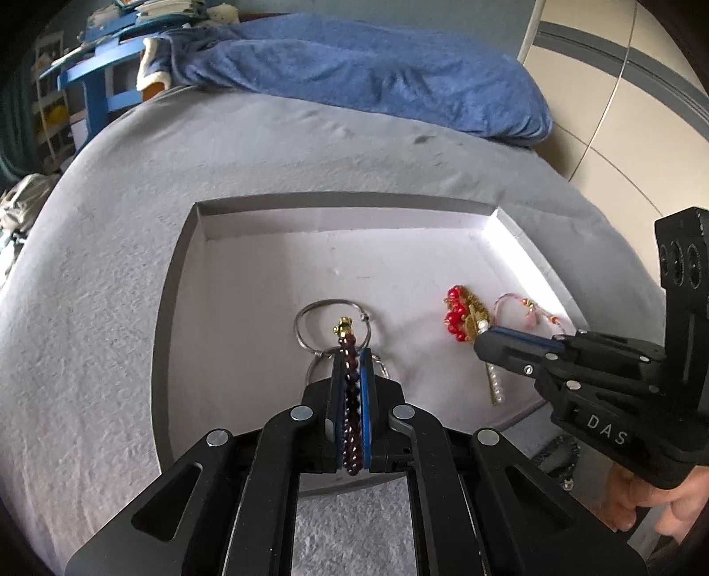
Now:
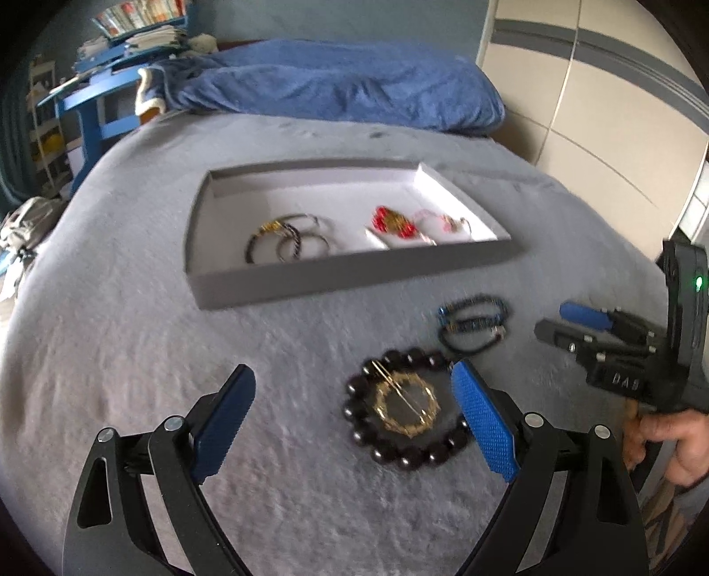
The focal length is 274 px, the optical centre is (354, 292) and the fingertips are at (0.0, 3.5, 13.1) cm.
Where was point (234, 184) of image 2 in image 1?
[236, 222]
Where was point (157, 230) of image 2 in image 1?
[121, 301]
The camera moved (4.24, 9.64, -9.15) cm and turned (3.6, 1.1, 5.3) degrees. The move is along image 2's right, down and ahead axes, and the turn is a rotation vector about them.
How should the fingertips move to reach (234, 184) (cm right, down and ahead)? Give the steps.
In image 1: (236, 222)
Lens distortion: too large to triangulate
Depth ≈ 28.4 cm
Right of the camera ≈ -14.3 cm
Down from the camera ≈ -12.9 cm
Offset = (right, down, depth) − fingertips = (-14.3, -12.9, 28.4) − (0.0, 3.5, 13.1) = (-14.3, -16.4, 15.3) cm
Between the fingers? no
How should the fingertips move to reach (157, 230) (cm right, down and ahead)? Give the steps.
In image 1: (121, 301)
Lens distortion: too large to triangulate
Depth ≈ 22.8 cm
Right of the camera ≈ -20.8 cm
Down from the camera ≈ -6.6 cm
Offset = (right, down, depth) − fingertips = (-20.8, -6.6, 22.8) − (0.0, 3.5, 13.1) = (-20.8, -10.1, 9.7) cm
Between the fingers? no
